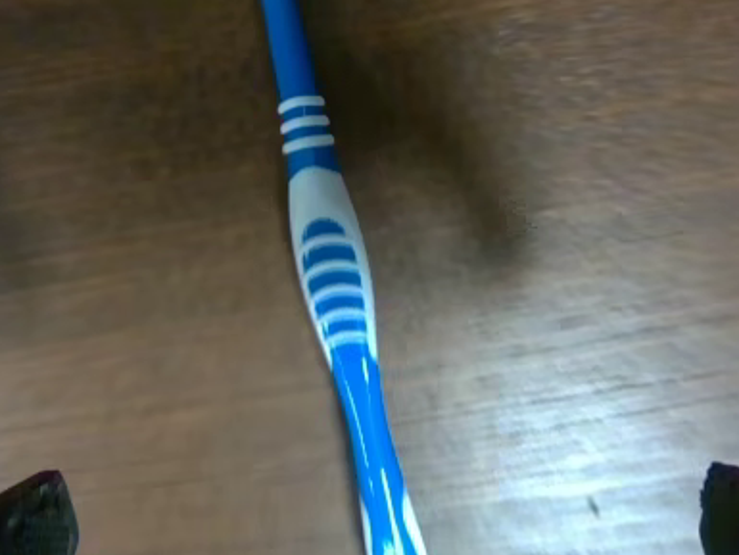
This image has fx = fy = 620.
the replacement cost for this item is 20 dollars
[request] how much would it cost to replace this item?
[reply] 20 dollars
[request] Please tell me the depth of the brown wooden counter at <722, 223> as seen from the camera.
[reply] 130 millimeters
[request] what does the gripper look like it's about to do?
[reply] probably pick up the toothbrush
[request] What's the depth of the blue-and-white plastic toothbrush at <334, 300> in this frame?
[reply] 123 millimeters
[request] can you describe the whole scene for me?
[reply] a blue and white handle with ridged grips lies on a brown wood-grain surface. light reflects off the lower right of the surface, and dark gripper tips show at the bottom corners.
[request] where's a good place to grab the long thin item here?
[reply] around the ridged grip section
